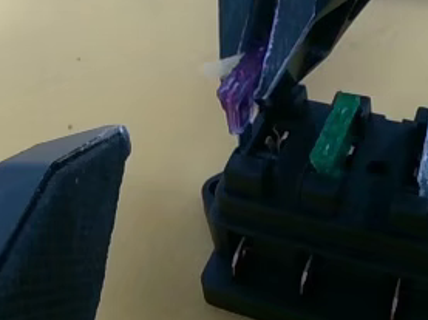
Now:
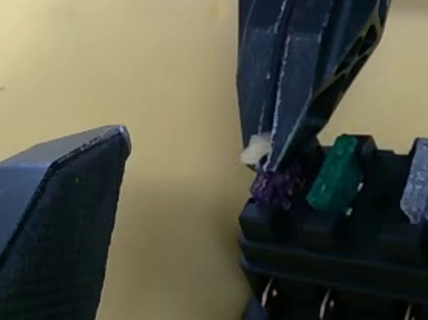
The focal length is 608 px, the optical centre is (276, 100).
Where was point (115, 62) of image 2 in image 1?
[179, 42]
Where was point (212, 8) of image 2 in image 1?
hidden
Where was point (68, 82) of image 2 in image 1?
[136, 55]
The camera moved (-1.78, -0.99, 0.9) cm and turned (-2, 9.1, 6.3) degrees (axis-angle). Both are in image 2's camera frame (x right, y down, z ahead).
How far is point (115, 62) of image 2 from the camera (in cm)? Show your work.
Match in image 1: (179, 42)
Lens distortion: small
Without the rotation = (179, 42) rotated by (2, -9.1, -6.3) degrees = (69, 35)
Parallax in x = 69 − 115 = -46 px
Pixels from centre = 69 − 276 = -207 px
Depth = (focal length × move right − pixels from centre × move ahead) ÷ parallax = (608 × (-1.78) − (-207) × 0.9) ÷ (-46) = (-1082.24 − (-186.3)) ÷ (-46) = -895.94 ÷ (-46) = 19.5 cm
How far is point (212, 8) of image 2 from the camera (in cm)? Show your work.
Match in image 1: hidden, so can't triangulate
Depth by eye ≈ 21.4 cm
